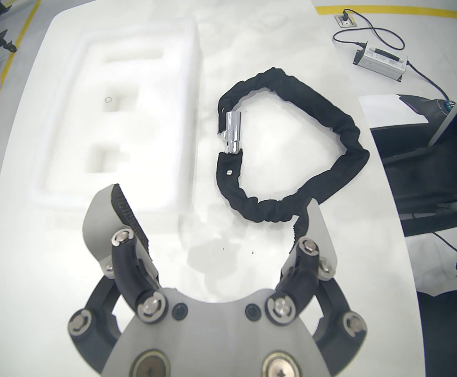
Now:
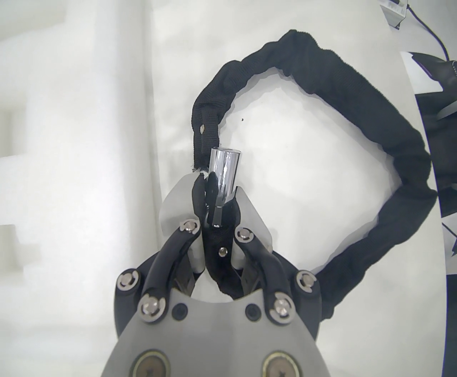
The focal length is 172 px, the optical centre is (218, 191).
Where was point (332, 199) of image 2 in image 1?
[298, 156]
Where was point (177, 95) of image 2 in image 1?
[211, 98]
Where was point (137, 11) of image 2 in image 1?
[196, 58]
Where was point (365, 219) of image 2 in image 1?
[321, 169]
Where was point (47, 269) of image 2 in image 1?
[130, 162]
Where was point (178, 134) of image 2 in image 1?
[209, 116]
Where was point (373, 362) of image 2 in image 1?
[340, 287]
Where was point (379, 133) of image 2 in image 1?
[325, 118]
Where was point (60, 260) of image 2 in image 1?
[140, 158]
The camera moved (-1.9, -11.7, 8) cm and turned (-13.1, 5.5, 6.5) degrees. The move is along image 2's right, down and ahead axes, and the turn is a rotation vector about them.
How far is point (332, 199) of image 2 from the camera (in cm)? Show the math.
Same point in image 1: (298, 156)
Lens distortion: small
Corrected for the turn = (298, 156) rotated by (13.1, -5.5, -6.5) degrees = (277, 106)
Parallax in y = 106 - 199 = -93 px
Pixels from centre = 106 - 191 = -85 px
Depth = (focal length * move down - pixels from centre * move ahead) / parallax = (172 * (-11.7) - (-85) * 8) / (-93) = (-2012.4 - (-680)) / (-93) = -1332.4 / (-93) = 14.3 cm
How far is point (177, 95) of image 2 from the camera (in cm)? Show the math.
Same point in image 1: (211, 98)
Lens distortion: small
Corrected for the turn = (211, 98) rotated by (13.1, -5.5, -6.5) degrees = (177, 40)
Parallax in y = 40 - 95 = -55 px
Pixels from centre = 40 - 191 = -151 px
Depth = (focal length * move down - pixels from centre * move ahead) / parallax = (172 * (-11.7) - (-151) * 8) / (-55) = (-2012.4 - (-1208)) / (-55) = -804.4 / (-55) = 14.6 cm
